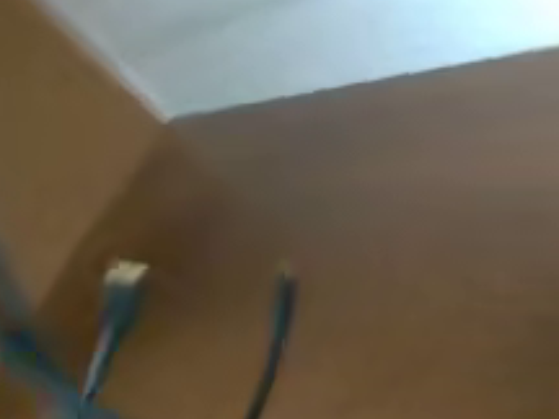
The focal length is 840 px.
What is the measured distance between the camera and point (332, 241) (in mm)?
722

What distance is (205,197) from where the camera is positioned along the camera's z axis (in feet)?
3.133

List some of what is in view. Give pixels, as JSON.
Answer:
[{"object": "cables", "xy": [104, 417]}]

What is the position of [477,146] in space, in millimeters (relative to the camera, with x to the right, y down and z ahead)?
(158, -50, 675)

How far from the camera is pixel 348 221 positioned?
728 millimetres

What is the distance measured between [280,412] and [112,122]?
639 millimetres

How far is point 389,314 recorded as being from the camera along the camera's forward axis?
0.610 m

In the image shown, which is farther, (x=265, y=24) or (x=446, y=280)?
(x=265, y=24)

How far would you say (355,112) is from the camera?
85.2cm

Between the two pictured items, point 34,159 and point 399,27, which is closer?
point 399,27

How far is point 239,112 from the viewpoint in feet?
3.456

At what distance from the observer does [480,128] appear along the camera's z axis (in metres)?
0.689

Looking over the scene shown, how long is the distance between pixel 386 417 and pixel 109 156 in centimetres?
70.7

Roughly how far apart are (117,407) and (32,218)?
0.382m

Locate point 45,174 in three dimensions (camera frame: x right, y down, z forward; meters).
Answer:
(-0.303, -0.045, 1.090)

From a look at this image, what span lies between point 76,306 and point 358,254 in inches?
17.17

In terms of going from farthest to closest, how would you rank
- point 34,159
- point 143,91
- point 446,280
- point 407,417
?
point 143,91
point 34,159
point 446,280
point 407,417

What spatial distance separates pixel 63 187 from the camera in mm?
1105
